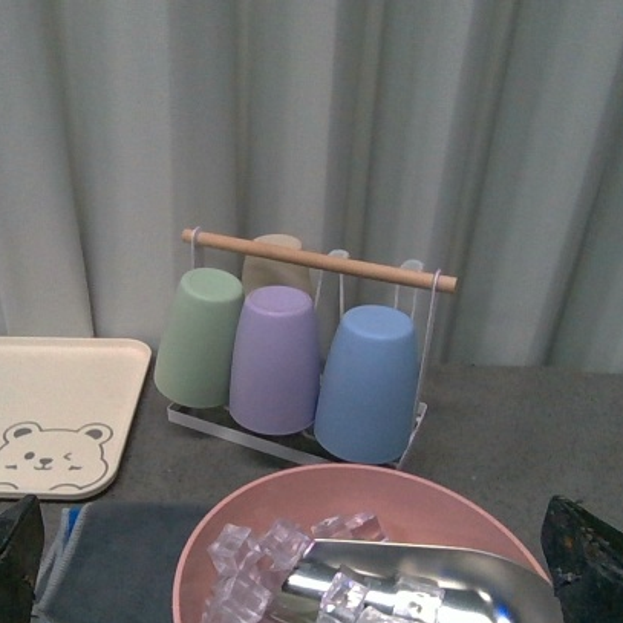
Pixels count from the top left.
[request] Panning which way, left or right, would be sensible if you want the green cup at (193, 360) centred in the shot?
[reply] Left
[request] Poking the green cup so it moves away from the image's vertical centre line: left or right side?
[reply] Right
